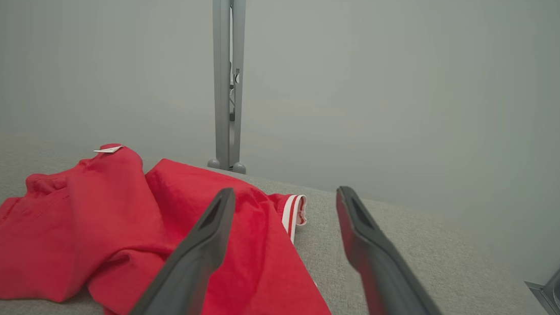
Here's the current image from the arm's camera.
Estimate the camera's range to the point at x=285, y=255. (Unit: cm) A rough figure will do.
21
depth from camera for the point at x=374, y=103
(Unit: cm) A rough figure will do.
60
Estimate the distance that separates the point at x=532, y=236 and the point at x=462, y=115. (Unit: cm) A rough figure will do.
39
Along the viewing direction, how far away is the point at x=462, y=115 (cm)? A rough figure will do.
56
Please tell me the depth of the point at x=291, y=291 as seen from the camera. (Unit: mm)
181
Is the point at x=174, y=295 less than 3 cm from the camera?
nope
